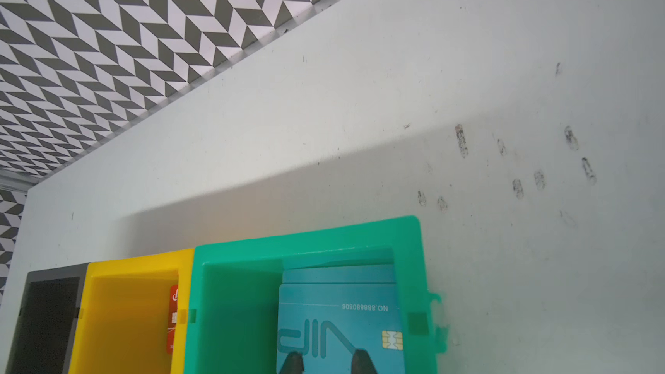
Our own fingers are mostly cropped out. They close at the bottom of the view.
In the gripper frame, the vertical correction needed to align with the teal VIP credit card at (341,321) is 34 mm down.
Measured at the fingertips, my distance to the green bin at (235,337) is 71 mm.
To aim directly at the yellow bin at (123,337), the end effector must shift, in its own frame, down.
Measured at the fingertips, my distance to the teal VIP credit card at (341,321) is 63 mm.
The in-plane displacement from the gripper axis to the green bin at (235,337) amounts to 46 mm left and 36 mm down.
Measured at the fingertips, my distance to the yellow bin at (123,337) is 186 mm.
